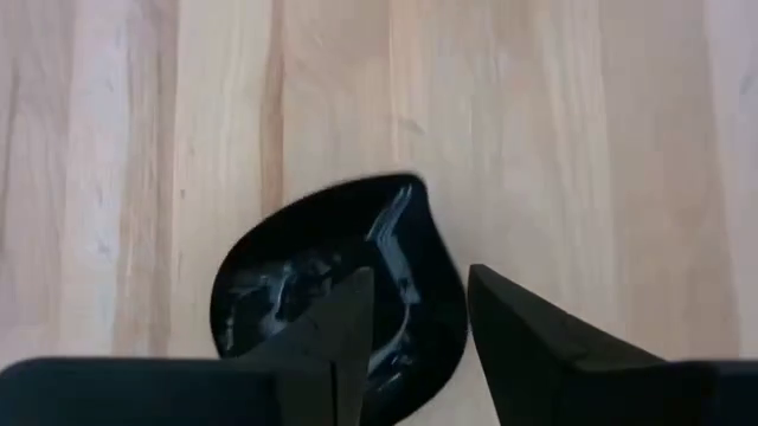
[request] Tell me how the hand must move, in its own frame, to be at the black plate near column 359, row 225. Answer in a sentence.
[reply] Go 1.9 centimeters to the left, 0.3 centimeters up and 3.3 centimeters forward.
